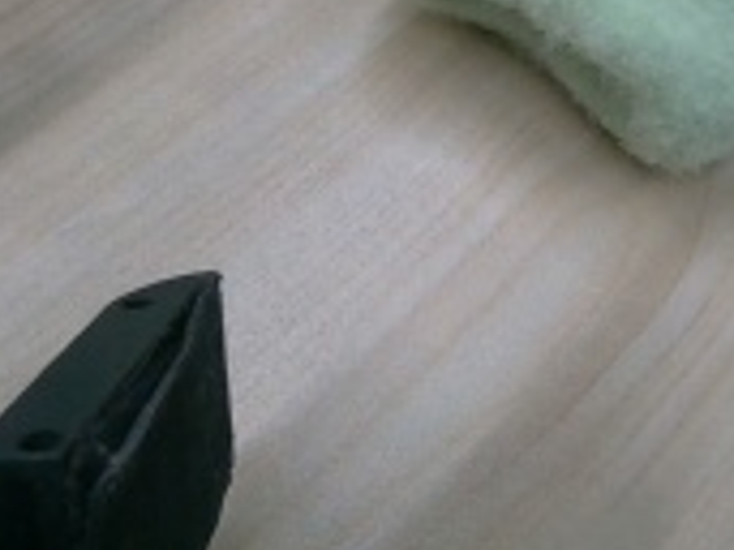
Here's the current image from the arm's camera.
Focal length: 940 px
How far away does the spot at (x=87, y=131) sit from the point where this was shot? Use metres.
0.141 m
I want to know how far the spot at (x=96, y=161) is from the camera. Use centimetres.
13.9 cm
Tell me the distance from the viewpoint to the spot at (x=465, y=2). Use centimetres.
14.1 cm
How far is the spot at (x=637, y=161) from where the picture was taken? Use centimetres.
14.5 cm
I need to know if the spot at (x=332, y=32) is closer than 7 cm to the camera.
no
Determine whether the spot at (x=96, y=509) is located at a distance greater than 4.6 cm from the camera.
yes
